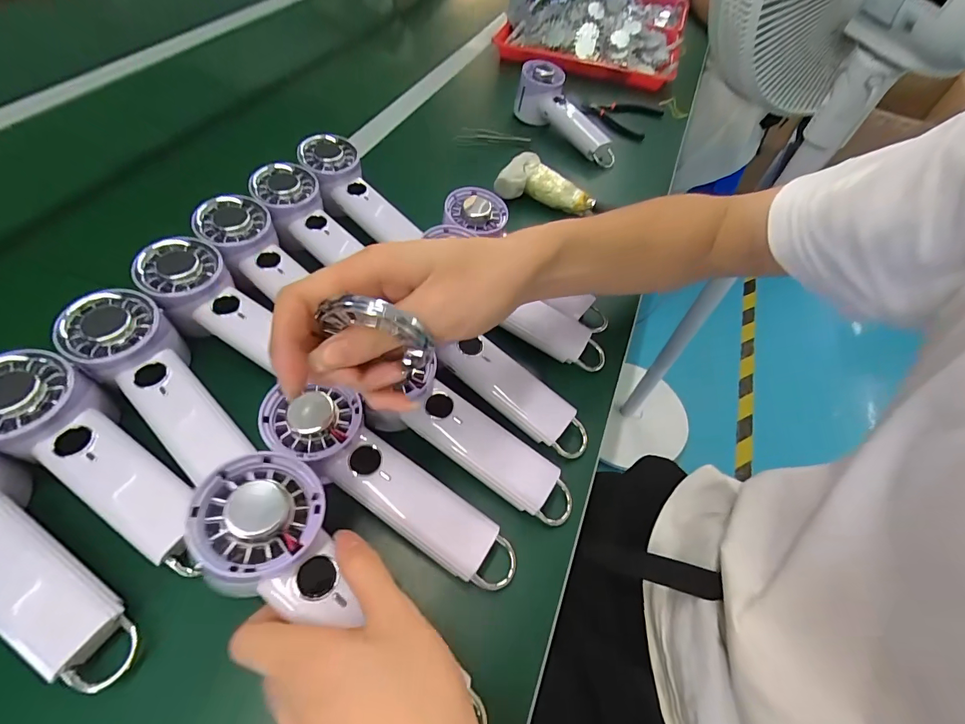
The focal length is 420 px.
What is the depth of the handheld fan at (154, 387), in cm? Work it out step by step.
Opposite edges: (80, 298), (241, 456)
Physical size ≈ 16.7 cm
Size in the image = √((241 − 80)² + (456 − 298)²) = 226 px
Distance from the camera = focal length × physical size ÷ size in the image = 420 × 16.7 ÷ 226 = 31.0 cm
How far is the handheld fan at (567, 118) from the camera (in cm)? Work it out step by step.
Opposite edges: (515, 99), (614, 157)
Physical size ≈ 16.4 cm
Size in the image = √((614 − 515)² + (157 − 99)²) = 115 px
Distance from the camera = focal length × physical size ÷ size in the image = 420 × 16.4 ÷ 115 = 59.9 cm
